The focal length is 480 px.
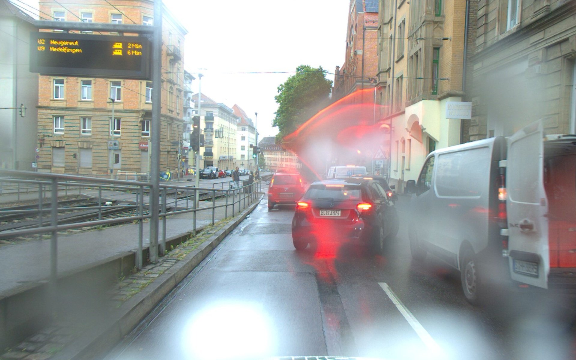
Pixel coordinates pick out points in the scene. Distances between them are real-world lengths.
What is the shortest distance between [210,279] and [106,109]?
51731mm

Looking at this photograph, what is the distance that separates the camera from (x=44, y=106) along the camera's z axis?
5419 cm

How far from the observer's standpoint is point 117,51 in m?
6.84

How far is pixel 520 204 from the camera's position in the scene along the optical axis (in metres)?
4.87

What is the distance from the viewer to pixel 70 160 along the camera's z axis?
5437 centimetres

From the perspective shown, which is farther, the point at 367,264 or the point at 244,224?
the point at 244,224

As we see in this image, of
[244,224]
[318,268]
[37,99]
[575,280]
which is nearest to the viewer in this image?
[575,280]

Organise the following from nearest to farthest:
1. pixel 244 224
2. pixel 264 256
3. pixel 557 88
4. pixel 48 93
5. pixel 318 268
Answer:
1. pixel 318 268
2. pixel 264 256
3. pixel 557 88
4. pixel 244 224
5. pixel 48 93

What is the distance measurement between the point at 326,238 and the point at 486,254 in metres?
3.82

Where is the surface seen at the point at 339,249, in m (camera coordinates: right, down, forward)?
(0.90, 1.32, 9.29)

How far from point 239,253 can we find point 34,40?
15.5ft

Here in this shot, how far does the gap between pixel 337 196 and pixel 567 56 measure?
7626 mm

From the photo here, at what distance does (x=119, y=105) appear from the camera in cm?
5385

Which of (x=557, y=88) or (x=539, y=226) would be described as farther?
(x=557, y=88)

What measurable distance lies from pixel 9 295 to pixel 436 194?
592 centimetres

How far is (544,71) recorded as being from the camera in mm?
13152

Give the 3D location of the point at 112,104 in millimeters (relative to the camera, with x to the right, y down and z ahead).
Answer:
(-20063, -7696, 54004)

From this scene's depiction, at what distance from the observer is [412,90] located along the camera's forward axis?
82.0 feet

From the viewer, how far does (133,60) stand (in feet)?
22.4

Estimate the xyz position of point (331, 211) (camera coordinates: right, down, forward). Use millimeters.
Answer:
(728, 624, 9058)

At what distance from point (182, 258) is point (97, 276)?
8.19 ft

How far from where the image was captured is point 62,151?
54.7m

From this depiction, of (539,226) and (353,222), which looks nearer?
(539,226)
